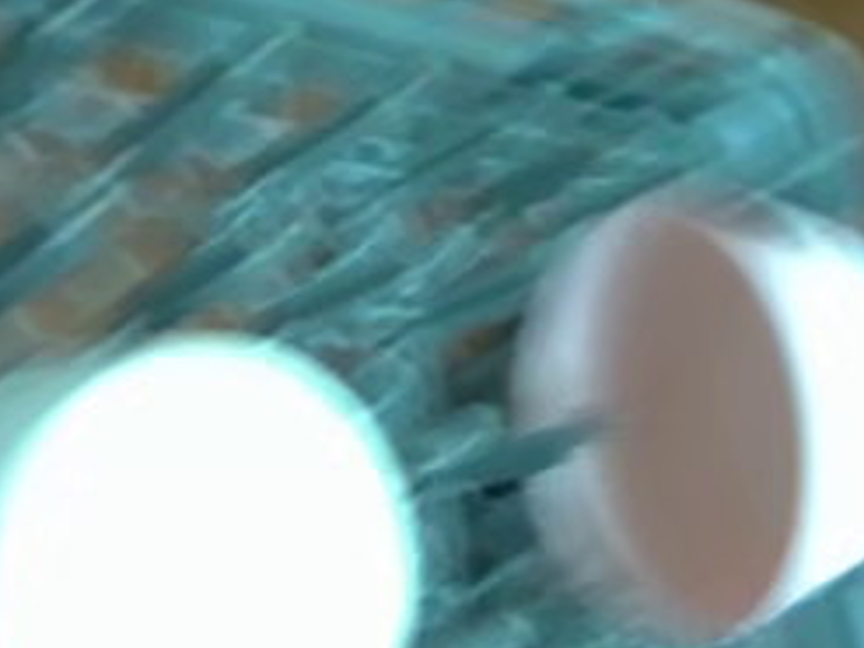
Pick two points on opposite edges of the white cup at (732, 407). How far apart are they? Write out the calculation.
Physical size ≈ 9.8 cm
Opposite edges: (732, 208), (732, 635)
Size in the image = 635 − 208 = 427 px
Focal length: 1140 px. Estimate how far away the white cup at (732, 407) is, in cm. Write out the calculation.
Distance from the camera = focal length × physical size / size in the image = 1140 × 9.8 / 427 = 26.2 cm
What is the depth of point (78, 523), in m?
0.219
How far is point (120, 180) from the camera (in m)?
0.340
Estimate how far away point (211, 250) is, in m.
0.353
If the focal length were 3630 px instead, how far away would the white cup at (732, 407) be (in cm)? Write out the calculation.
Distance from the camera = focal length × physical size / size in the image = 3630 × 9.8 / 427 = 83.3 cm
